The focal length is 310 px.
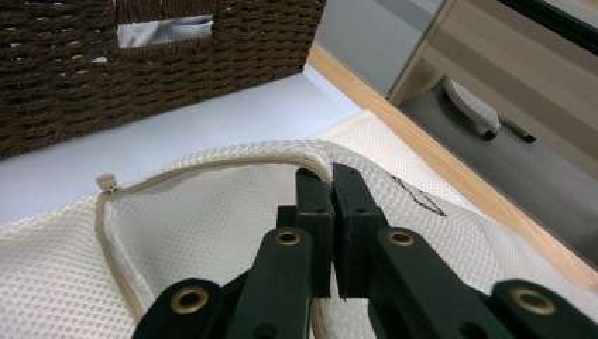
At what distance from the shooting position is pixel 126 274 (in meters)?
0.189

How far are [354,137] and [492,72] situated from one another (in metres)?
1.110

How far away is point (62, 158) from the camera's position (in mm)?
235

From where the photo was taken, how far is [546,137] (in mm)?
1106

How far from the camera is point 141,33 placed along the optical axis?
24.5 cm

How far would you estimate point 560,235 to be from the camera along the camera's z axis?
1.328 metres

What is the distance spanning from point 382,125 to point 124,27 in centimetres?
27.5

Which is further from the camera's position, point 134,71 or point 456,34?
point 456,34

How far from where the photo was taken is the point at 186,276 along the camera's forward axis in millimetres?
200

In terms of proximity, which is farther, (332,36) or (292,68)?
(332,36)

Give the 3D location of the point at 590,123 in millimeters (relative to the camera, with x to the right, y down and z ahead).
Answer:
(962, -150, 1005)

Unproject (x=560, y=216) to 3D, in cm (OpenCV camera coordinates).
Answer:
(121.1, 22.0, 140.5)

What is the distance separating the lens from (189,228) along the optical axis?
0.215 m

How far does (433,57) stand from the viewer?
129.6cm

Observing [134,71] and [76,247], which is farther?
[134,71]

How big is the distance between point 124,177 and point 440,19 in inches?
53.14

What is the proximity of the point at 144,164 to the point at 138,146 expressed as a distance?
0.021m
